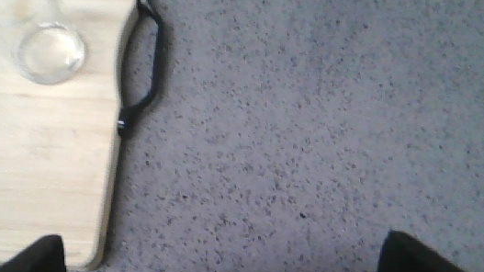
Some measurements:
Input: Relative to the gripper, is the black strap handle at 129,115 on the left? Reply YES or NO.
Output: YES
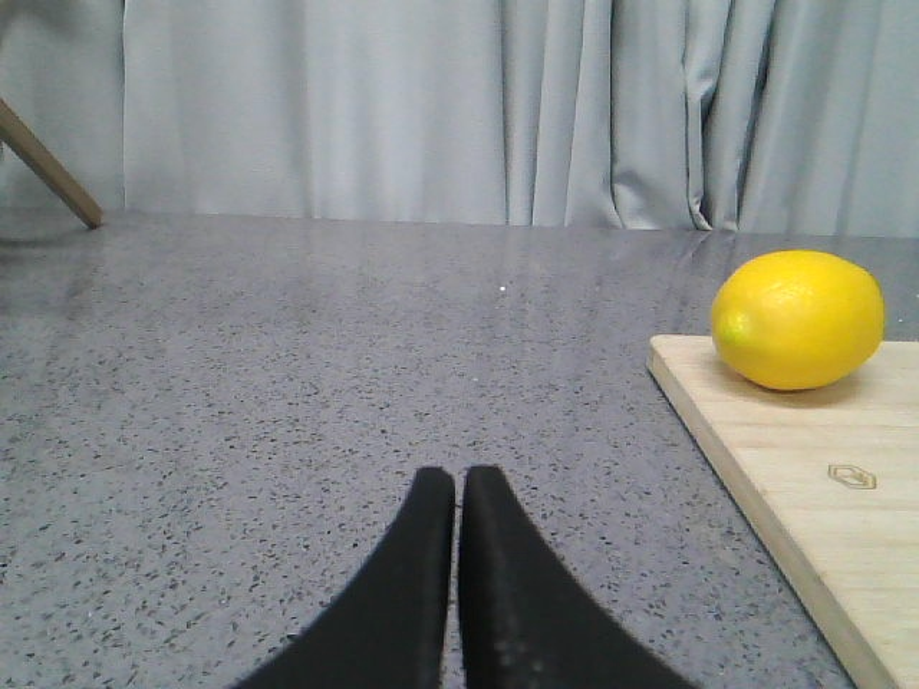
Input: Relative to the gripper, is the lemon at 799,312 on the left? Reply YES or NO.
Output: NO
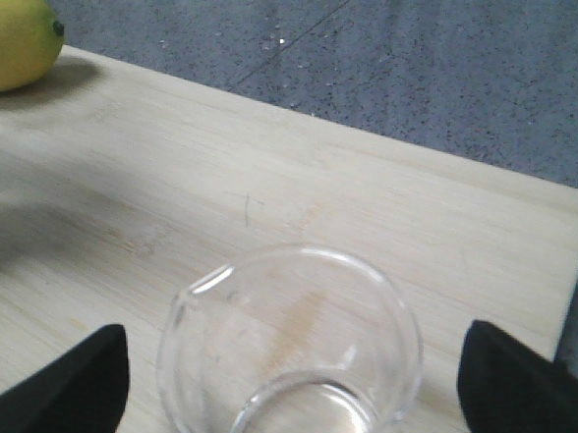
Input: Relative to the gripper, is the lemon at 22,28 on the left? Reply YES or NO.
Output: YES
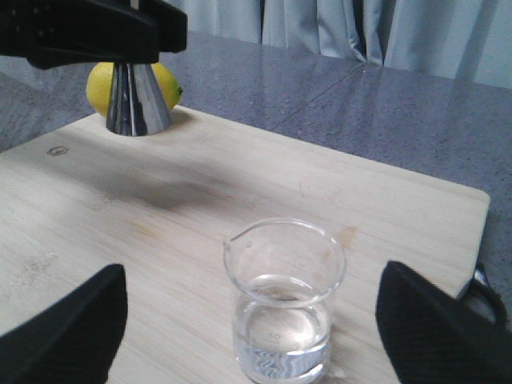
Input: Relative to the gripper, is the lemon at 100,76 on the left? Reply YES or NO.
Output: YES
